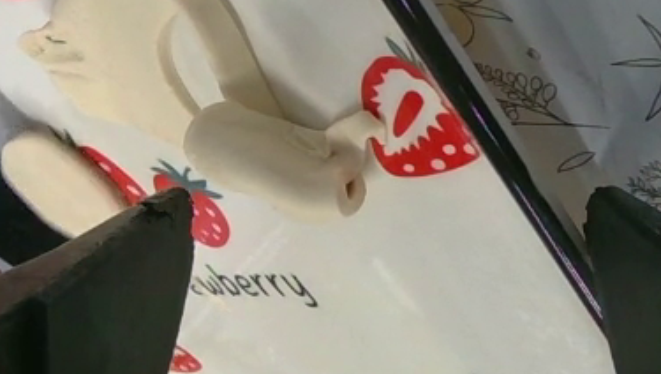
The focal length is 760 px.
(1) Which of these is closer to the viewer: the spot at x=642, y=288 or the spot at x=87, y=201?
Solution: The spot at x=642, y=288.
(2) Which object lies further away from the lens, the spot at x=542, y=233 or the spot at x=18, y=140?
Solution: The spot at x=18, y=140.
(3) distance camera the spot at x=619, y=353
In mm, please. Spell it out.
Solution: One hundred twenty-eight millimetres.
(4) How far back from the lens is the spot at x=101, y=50? In mm, please. Spell it out.
Solution: Two hundred millimetres.
(5) Say the depth of the spot at x=261, y=97. In mm, please. Spell it out.
Solution: One hundred eighty-one millimetres.
